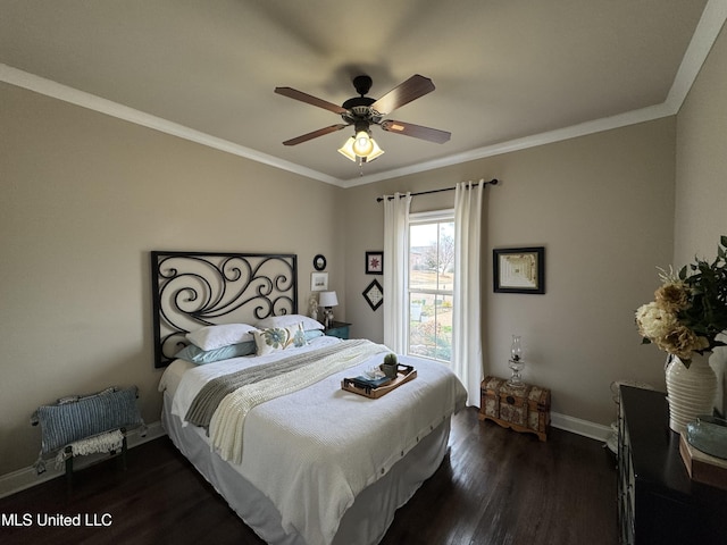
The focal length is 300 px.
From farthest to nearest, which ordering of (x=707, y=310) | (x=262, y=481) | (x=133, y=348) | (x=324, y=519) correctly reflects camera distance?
(x=133, y=348)
(x=262, y=481)
(x=324, y=519)
(x=707, y=310)

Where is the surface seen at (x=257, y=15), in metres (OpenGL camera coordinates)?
(-0.53, 1.28, -1.47)

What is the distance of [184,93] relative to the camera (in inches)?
84.1

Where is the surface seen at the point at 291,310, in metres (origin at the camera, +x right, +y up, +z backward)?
(-0.90, -0.47, -3.68)

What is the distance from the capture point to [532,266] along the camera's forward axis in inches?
112

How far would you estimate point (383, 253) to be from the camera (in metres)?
3.93

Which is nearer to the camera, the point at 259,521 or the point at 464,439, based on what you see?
the point at 259,521

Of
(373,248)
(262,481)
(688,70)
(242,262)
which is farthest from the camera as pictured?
(373,248)

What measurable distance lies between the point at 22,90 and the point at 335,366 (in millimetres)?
2836

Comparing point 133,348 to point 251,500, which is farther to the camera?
point 133,348

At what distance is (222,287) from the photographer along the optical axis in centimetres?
302

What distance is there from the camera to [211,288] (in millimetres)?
2939

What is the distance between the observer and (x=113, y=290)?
235 cm

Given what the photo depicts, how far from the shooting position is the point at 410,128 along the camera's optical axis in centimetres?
192

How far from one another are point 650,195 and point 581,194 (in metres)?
0.45

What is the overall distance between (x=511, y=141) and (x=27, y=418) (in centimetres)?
448

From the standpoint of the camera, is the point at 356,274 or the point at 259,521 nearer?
the point at 259,521

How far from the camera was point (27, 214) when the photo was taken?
199 cm

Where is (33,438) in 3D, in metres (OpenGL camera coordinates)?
(-2.27, -1.15, -2.04)

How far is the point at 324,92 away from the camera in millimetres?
2115

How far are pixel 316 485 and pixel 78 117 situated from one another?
2.93 meters

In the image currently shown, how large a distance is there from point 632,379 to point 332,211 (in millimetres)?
3642

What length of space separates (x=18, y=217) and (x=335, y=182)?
3.08 meters
